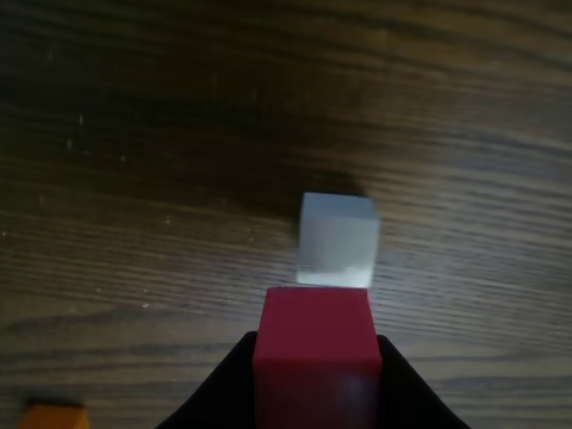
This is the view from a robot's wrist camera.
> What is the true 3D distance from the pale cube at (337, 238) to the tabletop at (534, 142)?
8 centimetres.
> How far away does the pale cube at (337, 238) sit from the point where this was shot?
13 centimetres.
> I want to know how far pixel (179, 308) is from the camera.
17 centimetres.
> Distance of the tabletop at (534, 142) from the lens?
14 centimetres.
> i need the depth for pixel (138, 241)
16 centimetres.
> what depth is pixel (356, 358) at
8 centimetres.
